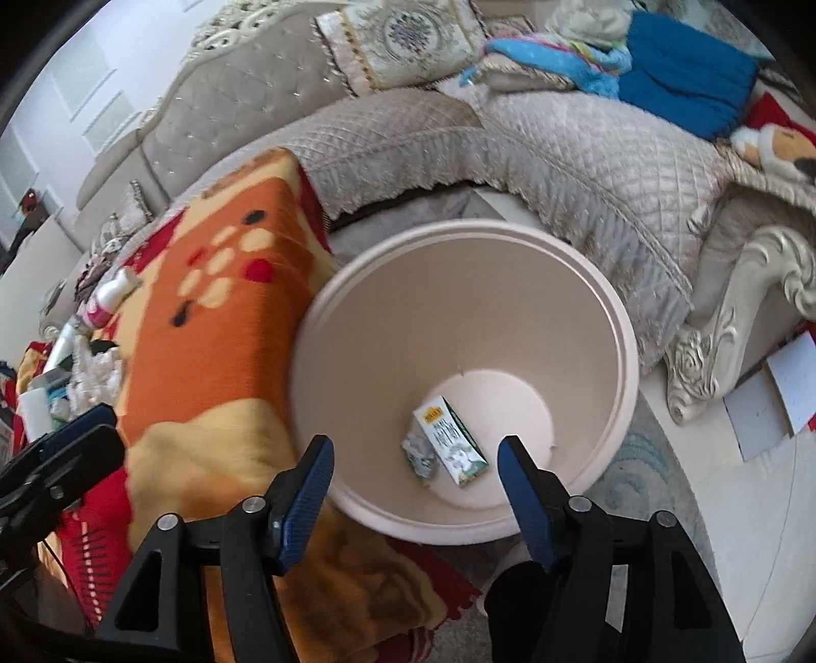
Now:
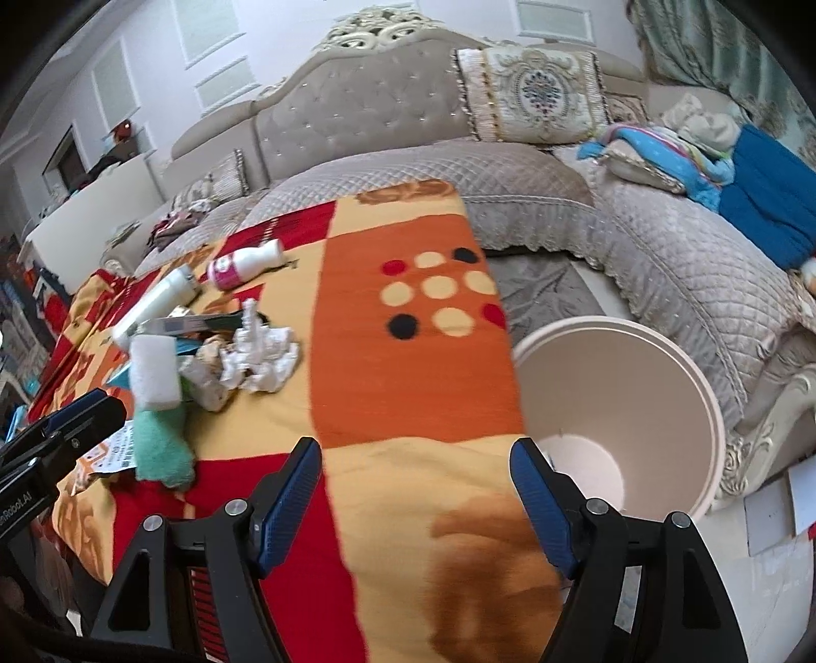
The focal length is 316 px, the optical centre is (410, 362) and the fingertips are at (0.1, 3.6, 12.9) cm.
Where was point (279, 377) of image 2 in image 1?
[111, 394]
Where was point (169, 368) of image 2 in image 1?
[43, 414]
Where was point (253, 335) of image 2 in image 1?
[84, 365]
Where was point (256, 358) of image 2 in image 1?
[90, 384]
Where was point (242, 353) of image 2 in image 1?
[80, 383]
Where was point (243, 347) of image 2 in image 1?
[80, 377]
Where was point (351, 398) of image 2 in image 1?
[143, 397]
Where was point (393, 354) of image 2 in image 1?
[170, 344]
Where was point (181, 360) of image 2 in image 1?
[51, 404]
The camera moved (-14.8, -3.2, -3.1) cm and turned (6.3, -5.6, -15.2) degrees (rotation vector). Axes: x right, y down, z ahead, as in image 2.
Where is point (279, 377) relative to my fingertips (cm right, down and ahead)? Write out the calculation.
In image 1: (111, 394)
Lens distortion: too large to triangulate
Depth by eye: about 24.7 cm
Right of the camera: about -11.0 cm
Down from the camera: about 1.2 cm
From the fingertips = (right, down, depth) - fingertips = (-11.0, 1.2, 24.7) - (0.1, 3.6, 12.9) = (-11.1, -2.4, 11.8) cm
Would the fingertips close on that exact spot? no
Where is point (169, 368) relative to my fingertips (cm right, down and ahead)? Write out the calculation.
In image 1: (43, 414)
Lens distortion: too large to triangulate
Depth by eye: about 19.8 cm
Right of the camera: about -19.3 cm
Down from the camera: about 0.5 cm
From the fingertips = (right, down, depth) - fingertips = (-19.3, 0.5, 19.8) - (0.1, 3.6, 12.9) = (-19.4, -3.1, 6.9) cm
Would the fingertips close on that exact spot? no
